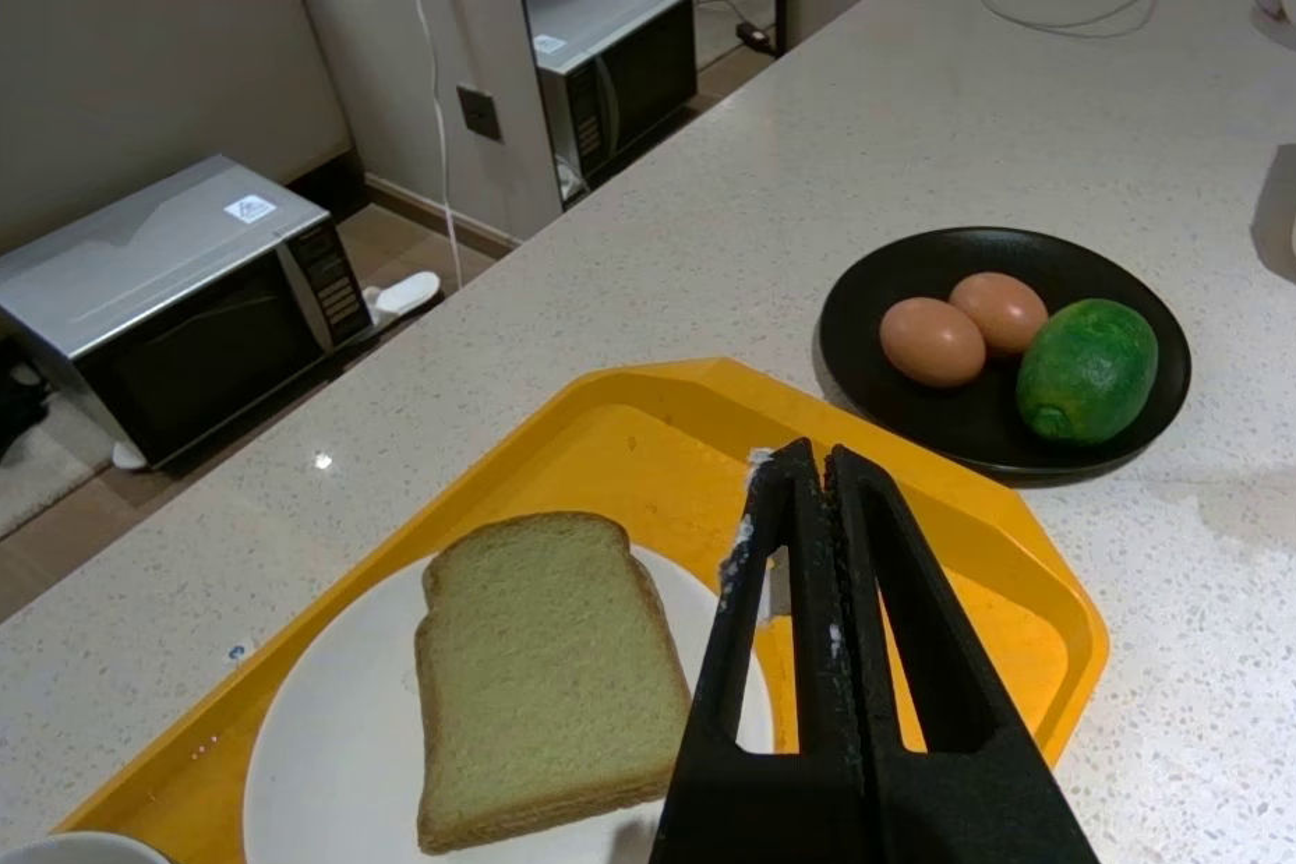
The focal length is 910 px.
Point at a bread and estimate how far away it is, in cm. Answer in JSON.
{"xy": [551, 686], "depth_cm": 36.9}
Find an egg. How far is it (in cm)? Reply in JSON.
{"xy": [931, 337], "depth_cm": 48.2}
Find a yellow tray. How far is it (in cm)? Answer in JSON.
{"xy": [627, 451], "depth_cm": 48.4}
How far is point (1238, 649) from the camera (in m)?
0.411
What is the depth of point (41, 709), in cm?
39.9
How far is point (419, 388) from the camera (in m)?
0.518
